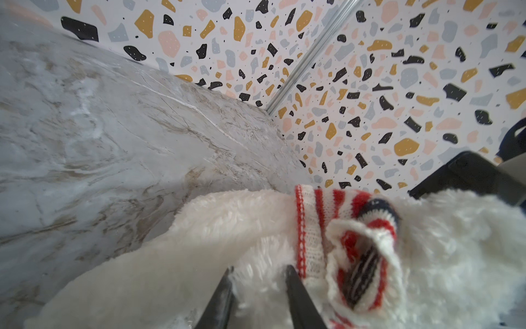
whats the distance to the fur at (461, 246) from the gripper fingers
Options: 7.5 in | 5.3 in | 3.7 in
3.7 in

